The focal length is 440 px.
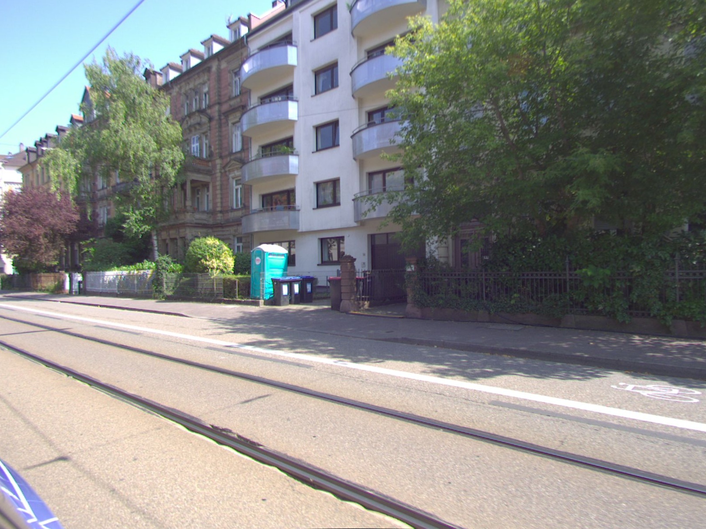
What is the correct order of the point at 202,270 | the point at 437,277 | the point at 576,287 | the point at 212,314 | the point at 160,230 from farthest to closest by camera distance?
the point at 160,230 → the point at 202,270 → the point at 212,314 → the point at 437,277 → the point at 576,287

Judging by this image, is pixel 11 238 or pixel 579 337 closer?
pixel 579 337

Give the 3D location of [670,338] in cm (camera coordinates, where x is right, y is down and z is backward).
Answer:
(569, 129, -776)

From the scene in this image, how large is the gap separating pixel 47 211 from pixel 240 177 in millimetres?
18612

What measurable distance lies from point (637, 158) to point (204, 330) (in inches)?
407

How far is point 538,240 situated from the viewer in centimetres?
1013

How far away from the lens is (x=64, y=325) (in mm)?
12858

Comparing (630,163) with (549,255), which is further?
(549,255)

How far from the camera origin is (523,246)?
33.9 ft

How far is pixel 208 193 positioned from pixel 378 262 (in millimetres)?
15536

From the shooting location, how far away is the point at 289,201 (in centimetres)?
2499

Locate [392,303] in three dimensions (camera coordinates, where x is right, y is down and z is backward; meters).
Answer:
(1.43, 1.38, -15.79)

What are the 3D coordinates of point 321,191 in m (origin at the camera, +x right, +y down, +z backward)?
(-1.67, -3.72, -23.22)

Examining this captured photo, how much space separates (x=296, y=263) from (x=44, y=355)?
16.3 metres

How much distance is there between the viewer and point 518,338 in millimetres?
8381

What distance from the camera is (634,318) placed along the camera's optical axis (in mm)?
8740

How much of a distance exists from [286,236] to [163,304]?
25.3ft

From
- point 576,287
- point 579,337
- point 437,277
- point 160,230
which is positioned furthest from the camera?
point 160,230

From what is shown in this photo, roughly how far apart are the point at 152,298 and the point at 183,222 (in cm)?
751

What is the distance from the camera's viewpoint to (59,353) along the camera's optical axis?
27.2 feet

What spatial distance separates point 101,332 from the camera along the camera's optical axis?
36.5 ft

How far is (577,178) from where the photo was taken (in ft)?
28.8

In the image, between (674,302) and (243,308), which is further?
(243,308)
